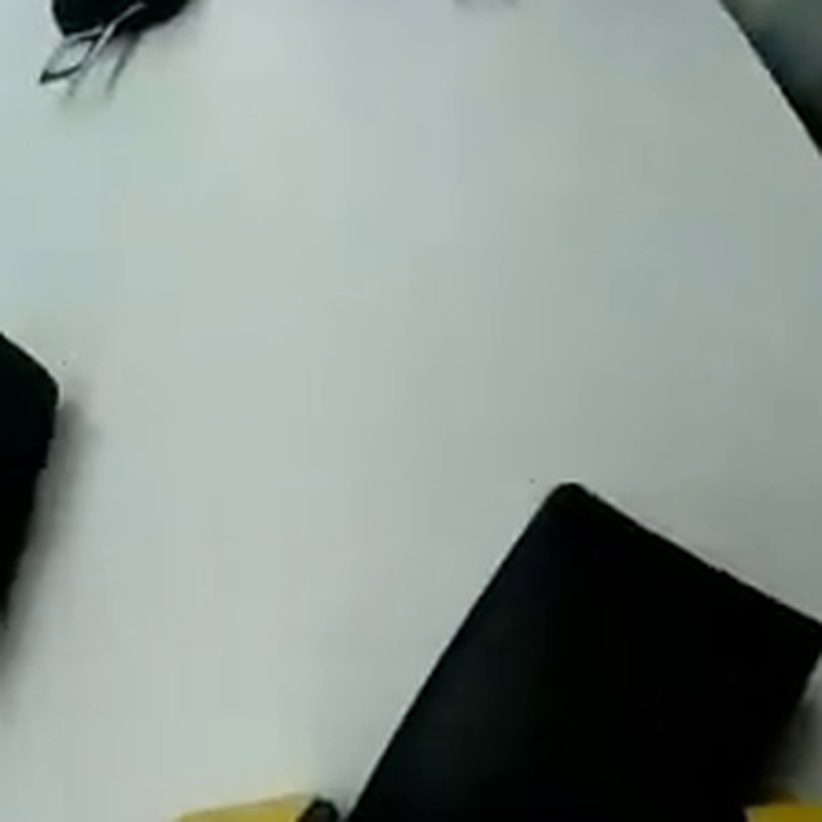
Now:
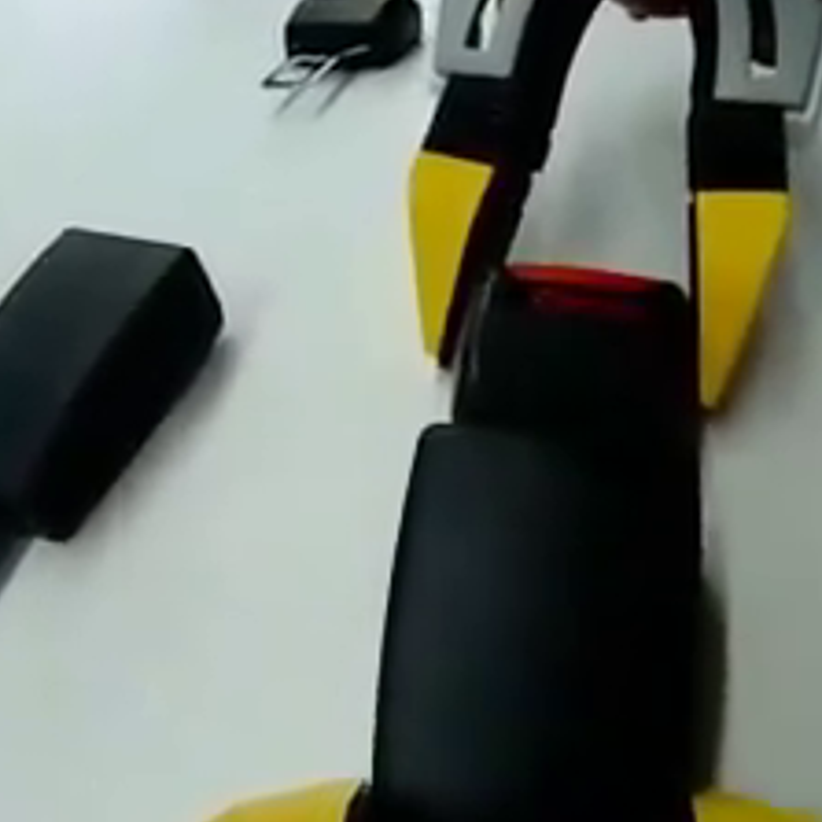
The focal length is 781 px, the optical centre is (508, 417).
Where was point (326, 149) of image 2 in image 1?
[124, 127]
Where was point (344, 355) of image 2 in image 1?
[193, 387]
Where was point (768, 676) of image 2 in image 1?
hidden
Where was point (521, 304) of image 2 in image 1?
moved
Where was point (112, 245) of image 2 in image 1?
out of view
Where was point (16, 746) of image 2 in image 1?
out of view
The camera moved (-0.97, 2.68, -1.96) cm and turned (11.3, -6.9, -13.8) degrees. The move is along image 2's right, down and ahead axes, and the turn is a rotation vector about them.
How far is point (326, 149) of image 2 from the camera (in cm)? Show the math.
Same point in image 1: (124, 127)
Lens distortion: too large to triangulate
Estimated depth ≈ 24.9 cm
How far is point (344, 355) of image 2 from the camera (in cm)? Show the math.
Same point in image 1: (193, 387)
Lens distortion: too large to triangulate
Estimated depth ≈ 18.8 cm
